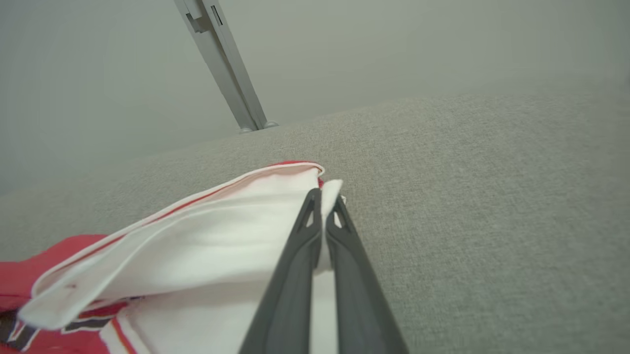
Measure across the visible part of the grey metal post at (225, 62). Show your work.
True size: about 7.7 cm
Edges: (210, 70), (240, 55)
Size in the image = sqrt((240 - 210)^2 + (70 - 55)^2) = 34 px
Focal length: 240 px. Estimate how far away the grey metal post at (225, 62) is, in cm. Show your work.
Depth = focal length * true size / size in the image = 240 * 7.7 / 34 = 54.4 cm
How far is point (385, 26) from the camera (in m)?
0.480
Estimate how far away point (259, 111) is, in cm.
60.1
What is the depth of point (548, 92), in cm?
23.2
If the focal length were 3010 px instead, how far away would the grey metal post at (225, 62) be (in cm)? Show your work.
Depth = focal length * true size / size in the image = 3010 * 7.7 / 34 = 681.7 cm
